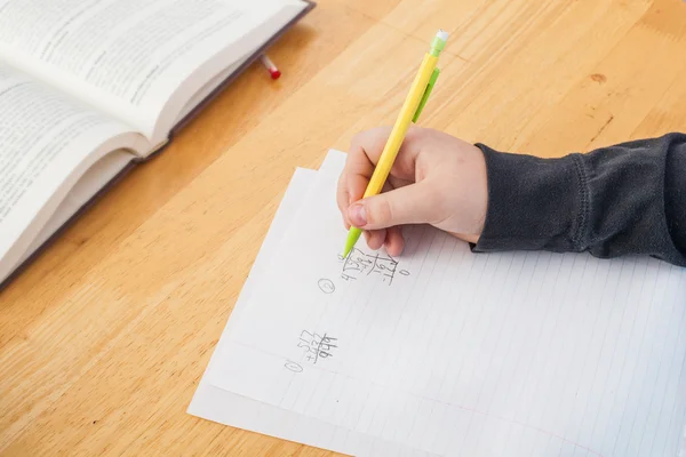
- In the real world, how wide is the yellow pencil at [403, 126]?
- 0.7 centimeters.
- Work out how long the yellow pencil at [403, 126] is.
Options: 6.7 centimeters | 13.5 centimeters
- 13.5 centimeters
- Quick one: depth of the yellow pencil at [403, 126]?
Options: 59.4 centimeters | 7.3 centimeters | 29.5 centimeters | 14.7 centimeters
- 59.4 centimeters
